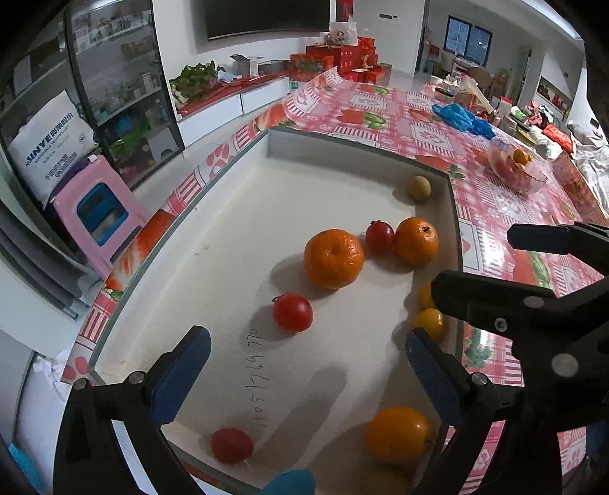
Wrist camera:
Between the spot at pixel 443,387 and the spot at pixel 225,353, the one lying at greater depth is the spot at pixel 225,353.
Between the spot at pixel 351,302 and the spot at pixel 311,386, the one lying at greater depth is the spot at pixel 351,302.
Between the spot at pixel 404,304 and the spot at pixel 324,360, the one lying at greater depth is the spot at pixel 404,304.
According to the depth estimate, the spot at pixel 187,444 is 9.7 centimetres from the camera.
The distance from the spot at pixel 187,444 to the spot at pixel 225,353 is 7.0 centimetres.
